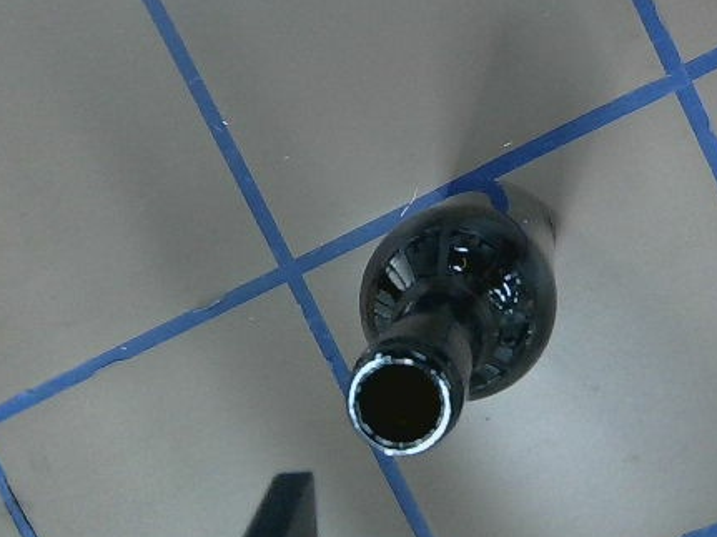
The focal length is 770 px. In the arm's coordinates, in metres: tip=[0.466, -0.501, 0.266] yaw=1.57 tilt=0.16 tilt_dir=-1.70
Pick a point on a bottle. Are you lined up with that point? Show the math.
Bottle: pixel (456, 346)
Spot straight below the gripper: (548, 349)
Error right in the picture ≈ -0.020 m
Error up in the picture ≈ 0.020 m
Picture right, in the arm's axes = (cos(yaw), sin(yaw)) = (cos(1.57), sin(1.57)) = (0.001, 1.000)
Picture up, in the arm's axes = (-sin(yaw), cos(yaw)) = (-1.000, 0.001)
Move = error right × picture right + error up × picture up = -0.020 × (0.001, 1.000) + 0.020 × (-1.000, 0.001) = (-0.020, -0.020) m
Target = tip + move = (0.466, -0.501) + (-0.020, -0.020) = (0.446, -0.521) m
Distance to move = √((-0.020)² + (-0.020)²) = 0.028 m
Lined up (within 0.02 m)? 0.028 ≥ 0.02, so no
